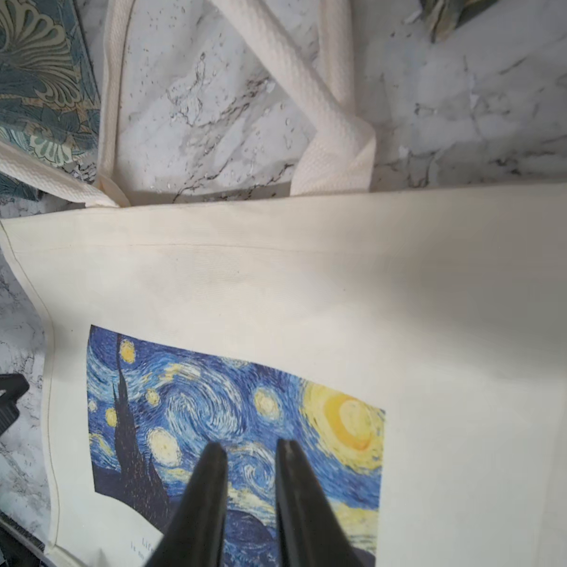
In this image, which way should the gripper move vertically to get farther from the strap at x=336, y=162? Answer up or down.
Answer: down
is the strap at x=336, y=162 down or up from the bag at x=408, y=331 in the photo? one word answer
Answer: up
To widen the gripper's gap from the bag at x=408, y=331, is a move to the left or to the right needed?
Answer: left
